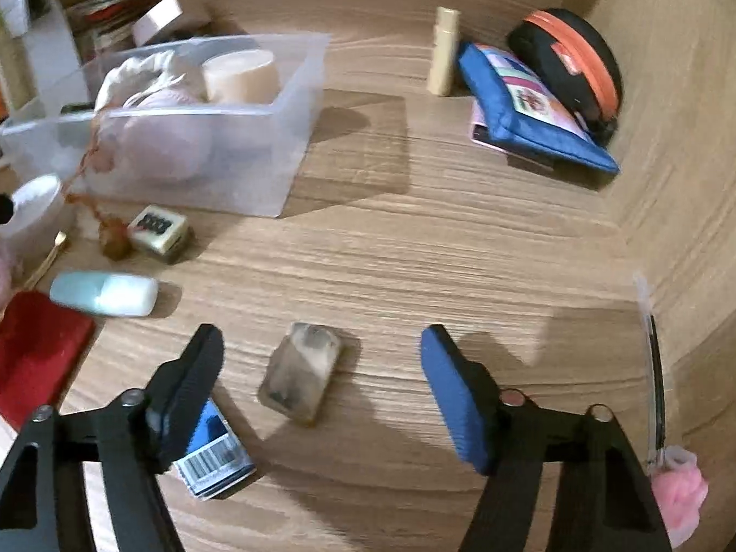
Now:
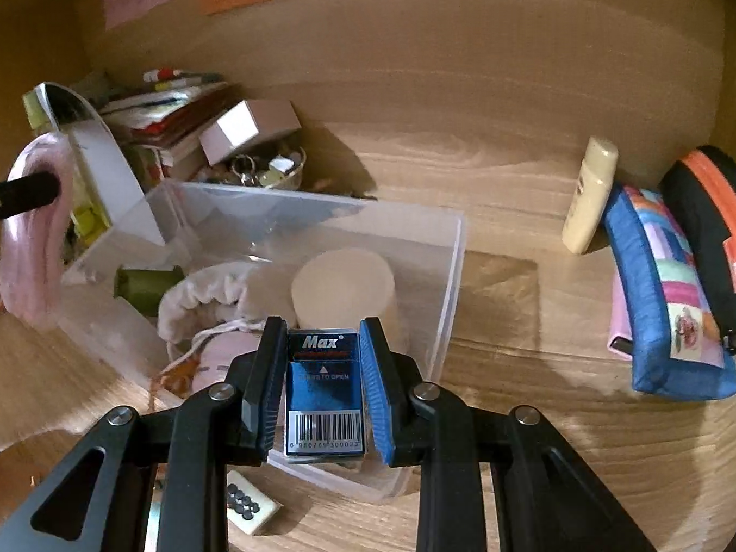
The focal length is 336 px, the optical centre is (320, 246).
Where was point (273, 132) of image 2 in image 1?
[189, 19]
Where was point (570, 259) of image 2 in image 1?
[434, 98]
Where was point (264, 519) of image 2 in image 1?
[175, 233]
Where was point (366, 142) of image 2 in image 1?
[262, 27]
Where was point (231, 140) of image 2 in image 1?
[157, 24]
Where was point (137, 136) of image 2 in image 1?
[85, 22]
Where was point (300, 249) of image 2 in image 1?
hidden
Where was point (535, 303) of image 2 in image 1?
[402, 116]
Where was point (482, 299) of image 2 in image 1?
[355, 113]
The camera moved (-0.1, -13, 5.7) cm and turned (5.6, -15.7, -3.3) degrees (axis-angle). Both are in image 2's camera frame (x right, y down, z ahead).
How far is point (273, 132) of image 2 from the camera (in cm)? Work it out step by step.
Match in image 1: (189, 19)
Lens distortion: too large to triangulate
Depth: about 28.8 cm
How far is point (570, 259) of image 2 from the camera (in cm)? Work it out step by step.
Match in image 1: (434, 98)
Lens distortion: too large to triangulate
Depth: about 23.2 cm
